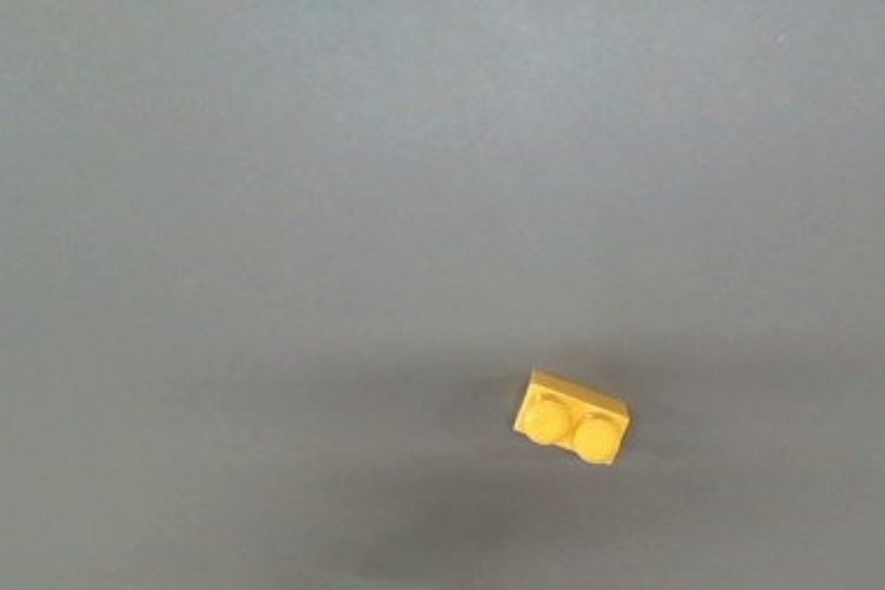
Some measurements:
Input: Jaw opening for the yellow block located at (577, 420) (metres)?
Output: 0.039 m.
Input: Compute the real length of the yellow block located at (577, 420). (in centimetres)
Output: 5.9 cm.
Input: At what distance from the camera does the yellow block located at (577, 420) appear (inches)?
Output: 20.7 in.
